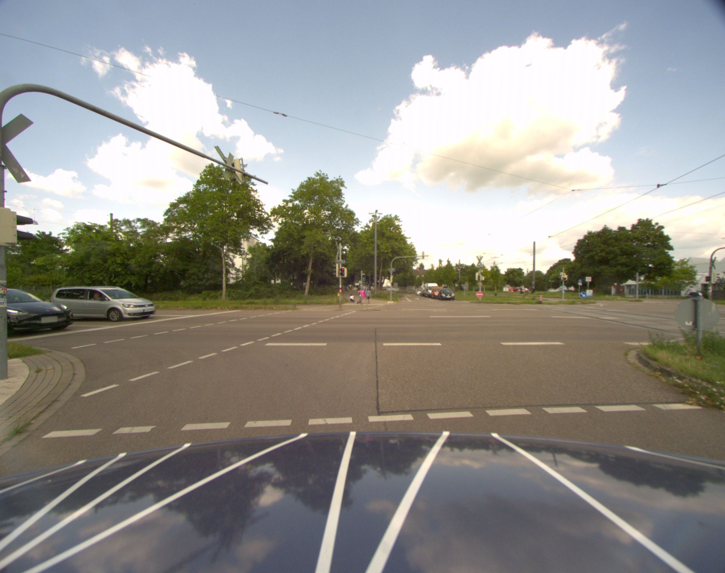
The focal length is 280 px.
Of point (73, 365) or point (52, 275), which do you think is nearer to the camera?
point (73, 365)

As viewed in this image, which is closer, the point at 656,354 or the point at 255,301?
the point at 656,354

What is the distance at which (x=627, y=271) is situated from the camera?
1827 inches

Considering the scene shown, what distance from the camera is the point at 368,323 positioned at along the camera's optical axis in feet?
40.4

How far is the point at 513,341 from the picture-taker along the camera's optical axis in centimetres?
801

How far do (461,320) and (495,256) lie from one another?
2094 inches

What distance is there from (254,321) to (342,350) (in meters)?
7.68

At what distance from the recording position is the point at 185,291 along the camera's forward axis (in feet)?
113

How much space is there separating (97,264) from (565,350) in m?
38.4

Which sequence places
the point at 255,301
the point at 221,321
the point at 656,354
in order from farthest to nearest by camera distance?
the point at 255,301 → the point at 221,321 → the point at 656,354

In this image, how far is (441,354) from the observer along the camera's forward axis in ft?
21.6

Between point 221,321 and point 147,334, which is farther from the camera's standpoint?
point 221,321

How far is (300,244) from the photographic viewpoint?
31.0m

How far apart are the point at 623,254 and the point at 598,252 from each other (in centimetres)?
311

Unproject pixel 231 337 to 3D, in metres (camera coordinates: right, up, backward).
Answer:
(-4.39, -1.70, -8.97)

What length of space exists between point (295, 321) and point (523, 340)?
939 cm

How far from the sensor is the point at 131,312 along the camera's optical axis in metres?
12.2

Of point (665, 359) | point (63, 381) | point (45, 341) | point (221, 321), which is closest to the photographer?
point (63, 381)

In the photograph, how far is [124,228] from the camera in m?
32.4

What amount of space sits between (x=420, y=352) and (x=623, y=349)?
502 centimetres

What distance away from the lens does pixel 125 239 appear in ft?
109

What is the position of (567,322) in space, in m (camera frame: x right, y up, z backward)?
(9.03, -1.59, -12.45)

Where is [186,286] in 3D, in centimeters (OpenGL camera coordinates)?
(-2038, -2, -3118)
